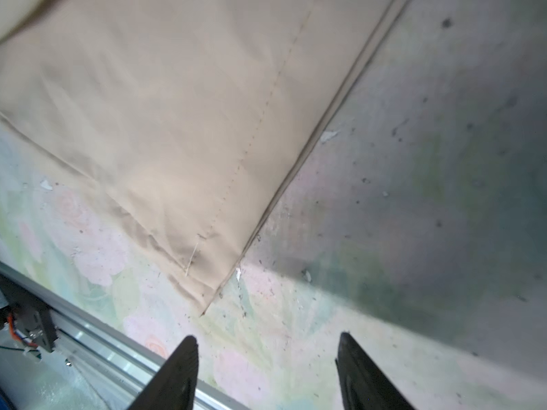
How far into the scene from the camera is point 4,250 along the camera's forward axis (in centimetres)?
25.2

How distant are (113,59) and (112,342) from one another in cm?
23.3

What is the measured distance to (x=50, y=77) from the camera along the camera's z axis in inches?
5.34

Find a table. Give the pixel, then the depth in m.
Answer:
(428, 178), 0.085 m

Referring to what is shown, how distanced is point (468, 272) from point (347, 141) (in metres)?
0.064

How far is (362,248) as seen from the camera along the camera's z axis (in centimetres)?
10.0

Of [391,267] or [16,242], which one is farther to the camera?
[16,242]

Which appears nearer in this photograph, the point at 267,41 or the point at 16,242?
the point at 267,41

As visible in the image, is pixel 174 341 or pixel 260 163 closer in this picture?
pixel 260 163

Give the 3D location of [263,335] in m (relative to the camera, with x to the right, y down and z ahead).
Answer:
(-0.006, 0.073, 0.136)

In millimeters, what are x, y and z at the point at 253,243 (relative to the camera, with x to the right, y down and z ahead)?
(-10, 19, 119)

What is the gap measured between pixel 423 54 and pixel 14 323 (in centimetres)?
46.5

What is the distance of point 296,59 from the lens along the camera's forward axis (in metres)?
0.088

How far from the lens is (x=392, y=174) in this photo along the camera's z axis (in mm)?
88

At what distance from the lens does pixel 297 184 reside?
0.335 ft

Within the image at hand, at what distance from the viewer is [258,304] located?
5.13 inches

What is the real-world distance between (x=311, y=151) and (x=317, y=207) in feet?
0.075

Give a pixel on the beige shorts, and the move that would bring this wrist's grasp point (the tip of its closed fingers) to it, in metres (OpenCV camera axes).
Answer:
(179, 124), offset (-0.041, -0.090, 0.020)

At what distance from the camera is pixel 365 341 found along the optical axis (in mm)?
112
